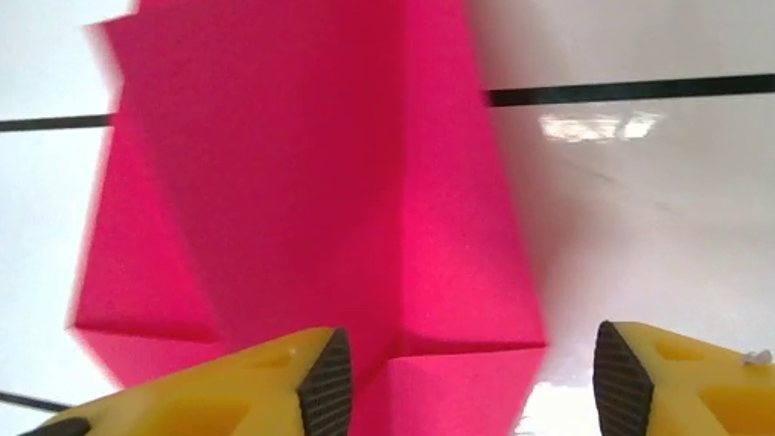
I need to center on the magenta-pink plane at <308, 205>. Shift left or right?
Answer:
left
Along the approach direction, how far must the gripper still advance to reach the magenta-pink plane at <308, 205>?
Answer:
4.4 cm
